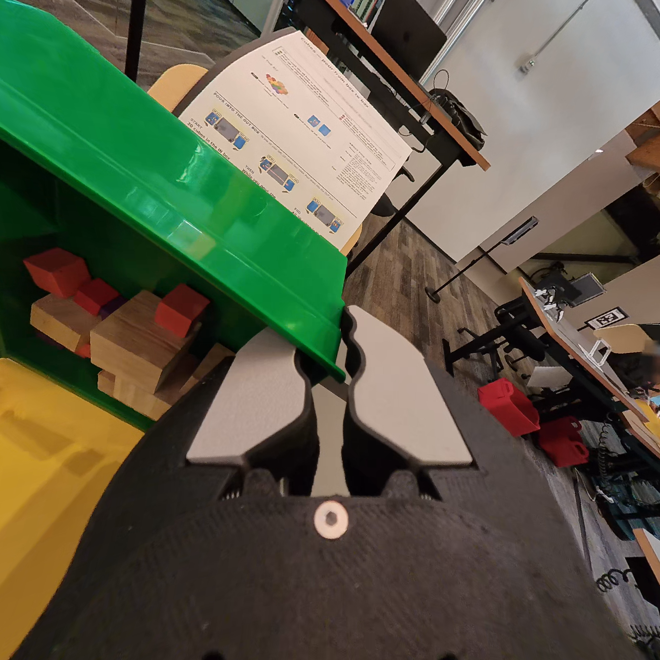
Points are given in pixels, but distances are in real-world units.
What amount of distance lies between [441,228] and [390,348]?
16.166 ft

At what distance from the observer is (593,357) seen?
2063 mm

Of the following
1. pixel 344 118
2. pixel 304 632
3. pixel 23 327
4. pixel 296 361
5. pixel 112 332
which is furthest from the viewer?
pixel 344 118

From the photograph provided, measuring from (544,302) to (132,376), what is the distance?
2.723 meters

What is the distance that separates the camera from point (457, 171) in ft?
12.687

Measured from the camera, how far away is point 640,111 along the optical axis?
3.174 metres

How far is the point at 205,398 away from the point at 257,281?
0.044m

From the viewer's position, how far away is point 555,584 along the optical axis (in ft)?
0.147

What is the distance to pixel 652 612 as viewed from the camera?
90.26 inches

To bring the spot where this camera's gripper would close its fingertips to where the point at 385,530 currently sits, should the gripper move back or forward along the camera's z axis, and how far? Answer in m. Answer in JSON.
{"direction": "back", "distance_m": 0.095}

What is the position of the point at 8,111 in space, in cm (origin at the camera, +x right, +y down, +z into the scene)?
(-8.9, -6.0, 7.6)

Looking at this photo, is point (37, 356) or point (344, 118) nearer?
point (37, 356)

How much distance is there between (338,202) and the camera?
1.425 ft

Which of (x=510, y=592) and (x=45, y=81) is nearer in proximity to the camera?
(x=510, y=592)

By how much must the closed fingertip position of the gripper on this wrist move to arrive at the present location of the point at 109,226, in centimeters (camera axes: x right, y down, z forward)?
(-15.1, -6.0, 4.5)

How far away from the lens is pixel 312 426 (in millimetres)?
79

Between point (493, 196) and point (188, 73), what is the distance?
183.73 inches

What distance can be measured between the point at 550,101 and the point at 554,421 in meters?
3.663

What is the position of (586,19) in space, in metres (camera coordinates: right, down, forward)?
(2.646, -3.194, 2.851)

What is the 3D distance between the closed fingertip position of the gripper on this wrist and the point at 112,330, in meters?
0.155

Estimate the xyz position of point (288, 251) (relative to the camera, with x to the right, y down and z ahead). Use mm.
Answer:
(-19, -37, 131)

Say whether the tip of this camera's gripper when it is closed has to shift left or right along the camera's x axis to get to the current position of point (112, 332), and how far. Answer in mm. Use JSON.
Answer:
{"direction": "left", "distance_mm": 148}

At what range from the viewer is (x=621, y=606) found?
2096mm

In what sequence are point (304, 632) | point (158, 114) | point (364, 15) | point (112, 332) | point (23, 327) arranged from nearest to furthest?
point (304, 632), point (158, 114), point (112, 332), point (23, 327), point (364, 15)

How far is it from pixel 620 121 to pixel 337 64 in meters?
3.830

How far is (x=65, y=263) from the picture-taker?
7.64 inches

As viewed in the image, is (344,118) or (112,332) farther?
(344,118)
